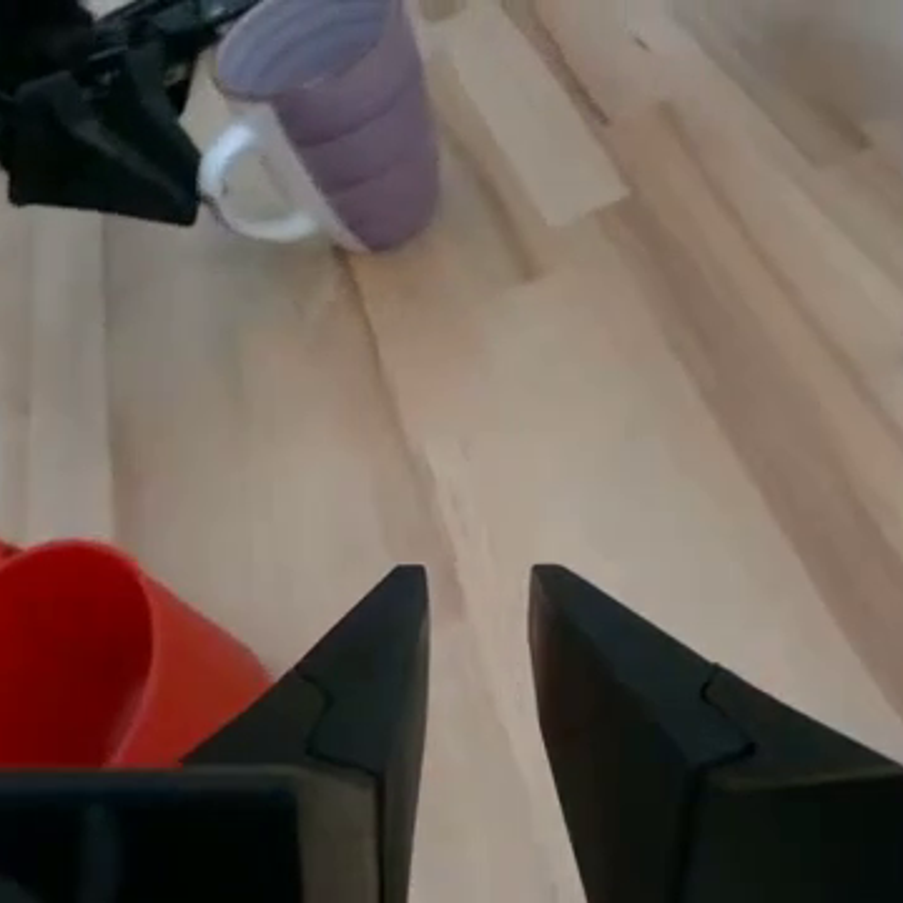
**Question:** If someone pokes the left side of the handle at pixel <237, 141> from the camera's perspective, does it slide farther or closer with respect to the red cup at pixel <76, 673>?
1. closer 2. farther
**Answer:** 2.

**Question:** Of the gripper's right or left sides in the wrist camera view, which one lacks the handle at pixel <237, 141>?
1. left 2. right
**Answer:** 2.

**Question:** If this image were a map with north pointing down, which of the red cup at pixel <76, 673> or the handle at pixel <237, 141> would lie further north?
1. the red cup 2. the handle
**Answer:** 1.

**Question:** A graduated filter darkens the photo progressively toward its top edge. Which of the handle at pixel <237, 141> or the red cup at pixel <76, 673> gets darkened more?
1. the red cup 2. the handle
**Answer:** 2.

